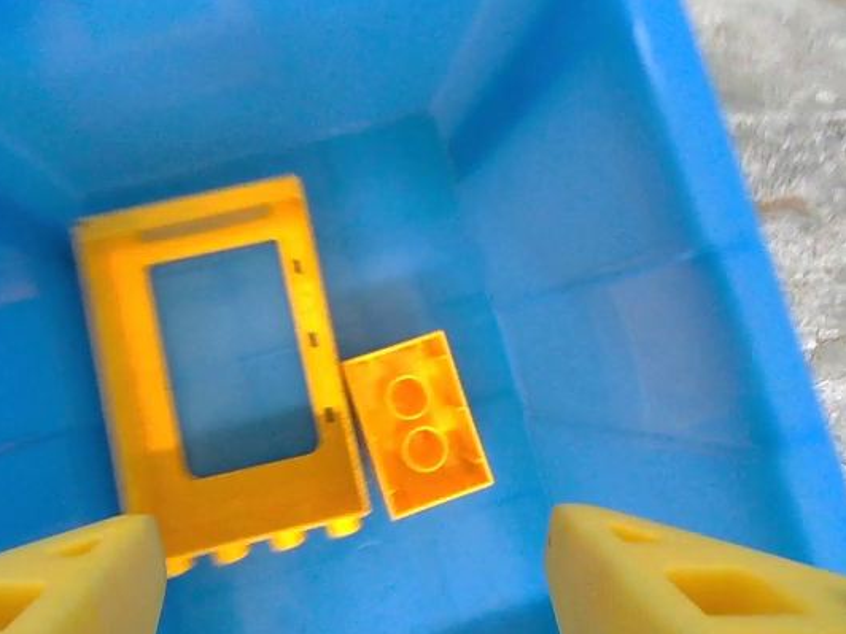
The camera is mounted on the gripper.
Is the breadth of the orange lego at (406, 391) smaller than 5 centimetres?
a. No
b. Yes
b
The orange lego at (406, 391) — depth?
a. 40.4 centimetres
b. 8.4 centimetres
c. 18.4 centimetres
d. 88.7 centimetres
c
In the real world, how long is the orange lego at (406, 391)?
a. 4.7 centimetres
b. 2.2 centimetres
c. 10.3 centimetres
a
